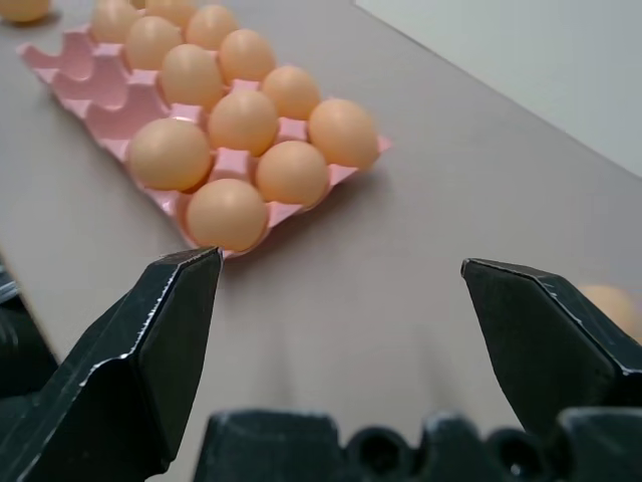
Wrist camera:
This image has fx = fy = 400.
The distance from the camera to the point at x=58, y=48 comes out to 32.4 cm.
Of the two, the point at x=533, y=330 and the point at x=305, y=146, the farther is the point at x=305, y=146.
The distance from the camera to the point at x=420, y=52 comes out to 37.6 cm.
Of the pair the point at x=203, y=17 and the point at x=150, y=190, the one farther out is the point at x=203, y=17.
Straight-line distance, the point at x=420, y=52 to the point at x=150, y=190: 29.3 cm.
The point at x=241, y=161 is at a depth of 22.0 cm.
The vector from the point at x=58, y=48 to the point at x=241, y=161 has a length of 23.0 cm.
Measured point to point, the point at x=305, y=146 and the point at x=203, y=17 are 15.0 cm apart.
